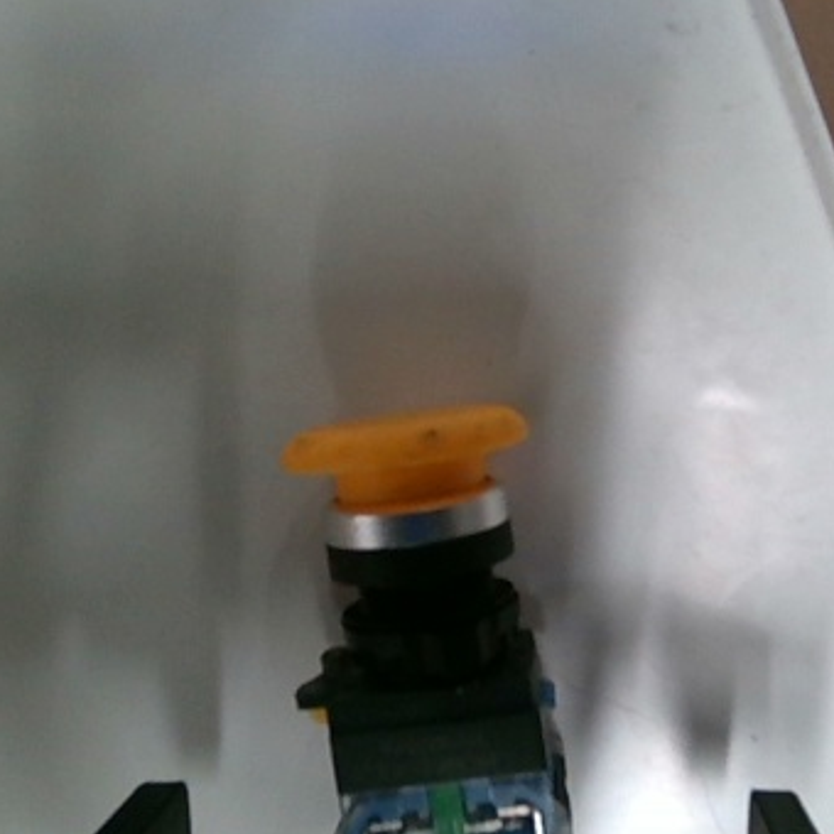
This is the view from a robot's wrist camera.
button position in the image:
(440, 710)
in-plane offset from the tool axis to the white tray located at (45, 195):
77 mm left, 107 mm up.
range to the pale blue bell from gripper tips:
No pale blue bell in view.
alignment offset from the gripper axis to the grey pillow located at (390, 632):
Not in this picture.
